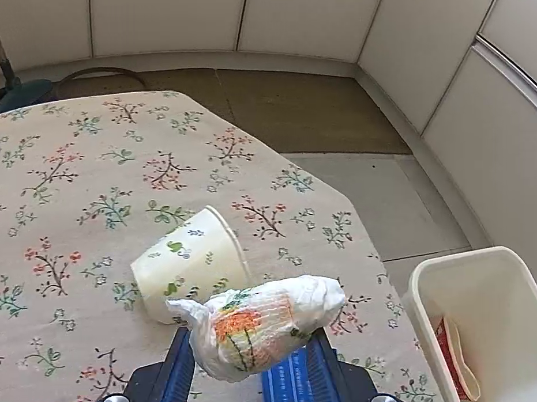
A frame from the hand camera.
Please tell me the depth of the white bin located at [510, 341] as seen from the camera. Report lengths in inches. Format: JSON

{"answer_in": 15.4}

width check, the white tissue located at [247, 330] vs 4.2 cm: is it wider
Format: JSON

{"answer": false}

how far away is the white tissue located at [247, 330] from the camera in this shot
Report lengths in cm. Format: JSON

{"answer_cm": 10.5}

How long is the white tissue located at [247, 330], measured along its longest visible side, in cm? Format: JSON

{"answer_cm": 4.7}

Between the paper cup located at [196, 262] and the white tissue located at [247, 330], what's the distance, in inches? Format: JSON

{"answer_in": 6.2}

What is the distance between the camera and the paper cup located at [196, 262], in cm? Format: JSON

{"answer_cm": 25.7}

